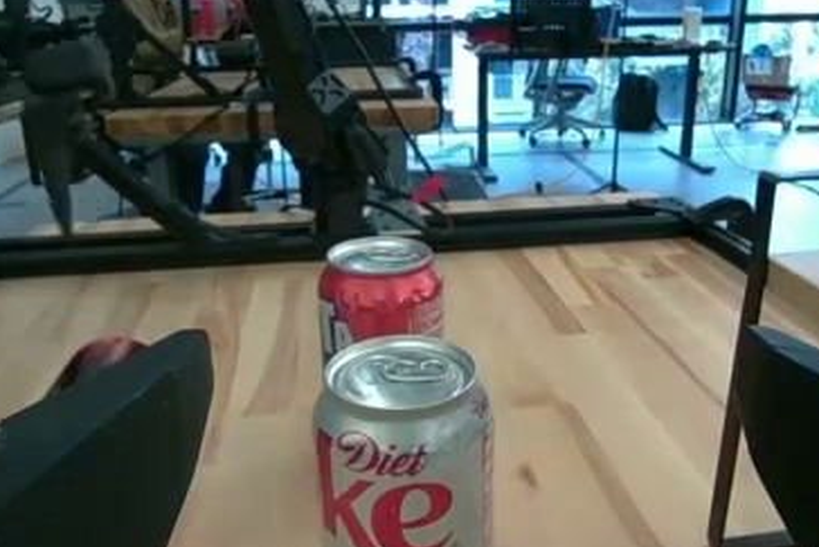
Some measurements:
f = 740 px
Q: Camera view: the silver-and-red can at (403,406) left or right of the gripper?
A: left
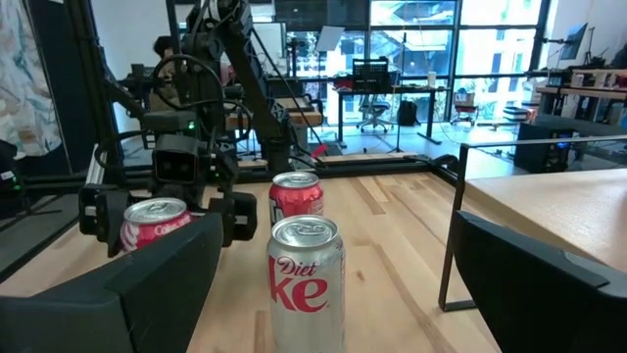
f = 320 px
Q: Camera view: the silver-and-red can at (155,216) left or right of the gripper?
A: left
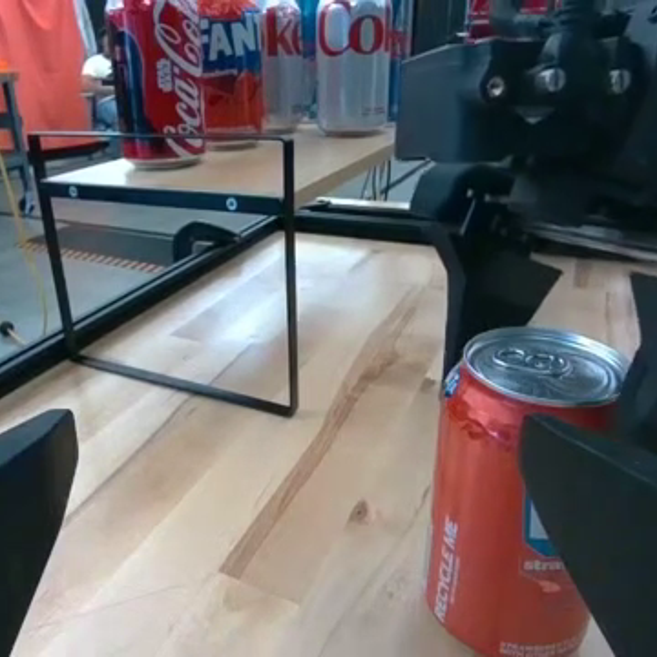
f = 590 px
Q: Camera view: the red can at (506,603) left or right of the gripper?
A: right
